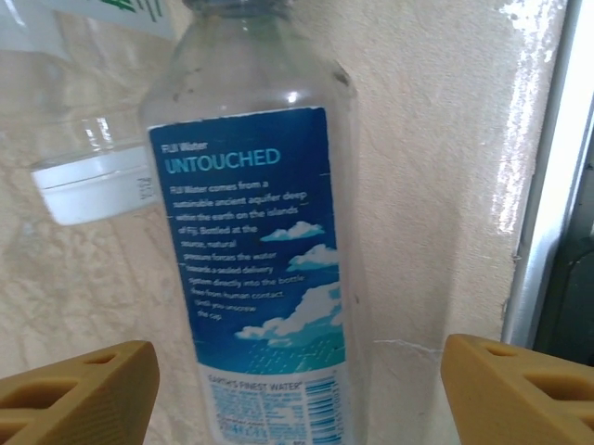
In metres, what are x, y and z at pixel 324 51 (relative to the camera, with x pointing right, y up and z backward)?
(0.010, 0.055, -0.118)

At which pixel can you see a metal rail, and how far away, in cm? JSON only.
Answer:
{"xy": [548, 185], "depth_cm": 11.6}

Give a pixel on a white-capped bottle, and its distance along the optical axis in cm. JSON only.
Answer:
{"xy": [94, 185], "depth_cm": 9.8}

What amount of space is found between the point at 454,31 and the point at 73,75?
13.6 cm

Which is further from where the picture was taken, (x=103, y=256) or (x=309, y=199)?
(x=103, y=256)

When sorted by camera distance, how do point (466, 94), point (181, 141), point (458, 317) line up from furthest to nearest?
point (458, 317)
point (466, 94)
point (181, 141)

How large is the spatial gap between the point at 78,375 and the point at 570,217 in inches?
5.73

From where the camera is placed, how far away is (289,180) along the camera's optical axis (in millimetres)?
75

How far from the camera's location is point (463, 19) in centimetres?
10.8

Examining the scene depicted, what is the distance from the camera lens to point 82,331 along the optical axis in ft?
0.606

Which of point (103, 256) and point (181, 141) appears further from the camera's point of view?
point (103, 256)

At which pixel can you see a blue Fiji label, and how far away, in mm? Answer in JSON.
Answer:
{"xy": [255, 241], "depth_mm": 78}

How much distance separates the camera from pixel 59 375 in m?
0.072

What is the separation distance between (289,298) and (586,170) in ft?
0.341

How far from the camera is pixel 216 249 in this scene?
0.080m

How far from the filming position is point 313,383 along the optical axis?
88mm

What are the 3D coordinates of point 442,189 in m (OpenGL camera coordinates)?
(0.051, 0.010, -0.124)

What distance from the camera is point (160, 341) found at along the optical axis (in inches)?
6.86

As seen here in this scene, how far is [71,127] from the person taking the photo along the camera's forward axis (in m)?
0.148
